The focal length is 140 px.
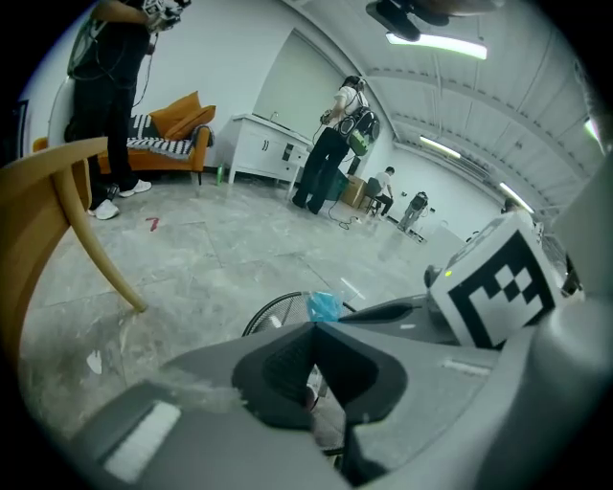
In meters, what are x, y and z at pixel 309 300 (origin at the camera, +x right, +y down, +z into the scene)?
(-0.003, 0.061, 0.169)

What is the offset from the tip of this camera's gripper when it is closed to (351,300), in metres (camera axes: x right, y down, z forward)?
(0.178, 0.183, 0.549)

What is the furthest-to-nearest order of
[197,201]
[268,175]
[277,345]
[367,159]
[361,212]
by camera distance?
[367,159], [361,212], [268,175], [197,201], [277,345]

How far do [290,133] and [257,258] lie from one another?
5.615ft

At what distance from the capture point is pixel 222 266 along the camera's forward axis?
534 mm

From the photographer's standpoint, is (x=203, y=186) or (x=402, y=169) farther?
(x=402, y=169)

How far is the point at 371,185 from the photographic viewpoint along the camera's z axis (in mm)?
2941

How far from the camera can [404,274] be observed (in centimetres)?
118.0

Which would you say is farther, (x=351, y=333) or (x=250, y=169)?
(x=250, y=169)

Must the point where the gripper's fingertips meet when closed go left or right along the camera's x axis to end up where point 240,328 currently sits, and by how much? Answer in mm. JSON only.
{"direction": "left", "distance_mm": 218}

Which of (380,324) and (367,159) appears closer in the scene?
(380,324)

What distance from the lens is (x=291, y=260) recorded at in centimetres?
74.3

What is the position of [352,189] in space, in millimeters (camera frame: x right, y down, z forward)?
(947, -1427, 3135)

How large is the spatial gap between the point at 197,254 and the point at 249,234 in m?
0.311

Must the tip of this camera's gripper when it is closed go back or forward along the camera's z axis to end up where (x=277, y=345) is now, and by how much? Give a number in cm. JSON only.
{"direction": "back", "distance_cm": 3.4}

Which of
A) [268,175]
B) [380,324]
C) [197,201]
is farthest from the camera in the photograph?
[268,175]

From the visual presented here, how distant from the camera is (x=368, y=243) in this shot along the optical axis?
1447mm

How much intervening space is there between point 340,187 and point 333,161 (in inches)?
57.70

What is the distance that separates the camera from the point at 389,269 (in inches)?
44.25

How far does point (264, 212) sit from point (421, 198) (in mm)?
3843

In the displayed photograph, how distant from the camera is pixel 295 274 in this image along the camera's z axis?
66.6cm

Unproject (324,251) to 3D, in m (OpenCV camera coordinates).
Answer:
(0.081, 0.005, 0.953)

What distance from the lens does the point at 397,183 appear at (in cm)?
423.9

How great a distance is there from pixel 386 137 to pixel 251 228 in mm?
4953

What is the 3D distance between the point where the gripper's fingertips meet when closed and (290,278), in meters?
0.540

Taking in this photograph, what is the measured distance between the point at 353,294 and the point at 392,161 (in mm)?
5370

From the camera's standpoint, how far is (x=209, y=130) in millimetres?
869
